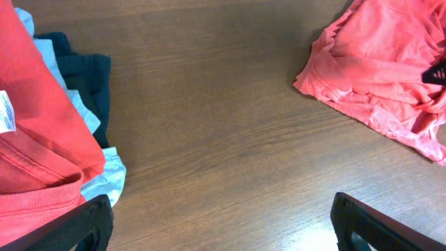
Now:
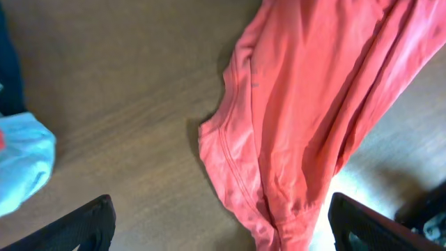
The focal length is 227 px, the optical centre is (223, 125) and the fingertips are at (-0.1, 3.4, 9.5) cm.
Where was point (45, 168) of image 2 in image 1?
[116, 196]
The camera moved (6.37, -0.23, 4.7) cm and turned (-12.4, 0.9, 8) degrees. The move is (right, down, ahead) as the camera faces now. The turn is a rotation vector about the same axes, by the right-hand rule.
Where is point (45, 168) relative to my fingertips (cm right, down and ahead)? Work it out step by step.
Same point in image 1: (116, 196)
Lens distortion: small
With the camera's turn undone = (116, 196) rotated by (12.4, -0.9, -8) degrees = (124, 159)
Shift in x = 124 − 45 = 79 px
Pixels from centre = 124 − 223 = -99 px
Depth = (focal length × move right − pixels from centre × move ahead) ÷ shift = (227 × 6.37 − (-99) × 4.7) ÷ 79 = (1445.99 − (-465.3)) ÷ 79 = 1911.29 ÷ 79 = 24.2 cm
Right of the camera ≈ -19.3 cm
Down from the camera ≈ 4.6 cm
From the fingertips = (right, down, depth) − fingertips = (-19.3, 4.6, 24.2) − (-0.1, 3.4, 9.5) = (-19.2, 1.2, 14.7) cm
Between the fingers? no
